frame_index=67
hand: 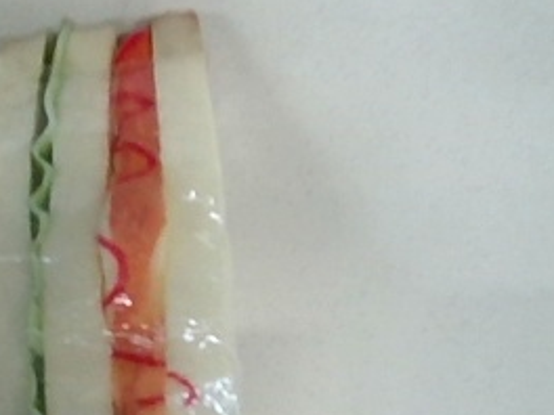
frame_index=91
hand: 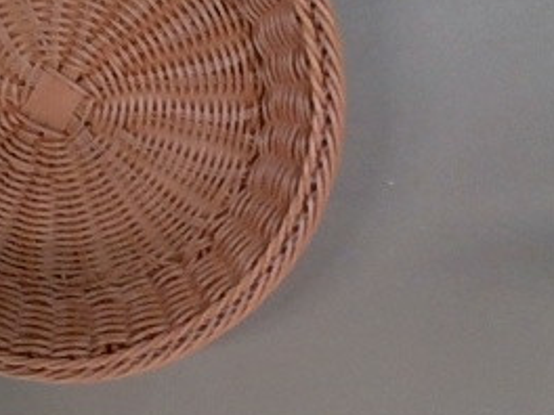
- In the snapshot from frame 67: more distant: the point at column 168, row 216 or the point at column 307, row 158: the point at column 307, row 158
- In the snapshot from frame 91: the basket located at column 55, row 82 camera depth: 0.43m
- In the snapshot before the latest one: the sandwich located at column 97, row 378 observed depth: 0.14m
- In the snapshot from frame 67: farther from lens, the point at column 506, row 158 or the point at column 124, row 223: the point at column 506, row 158
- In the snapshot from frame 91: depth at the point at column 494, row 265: 0.49m
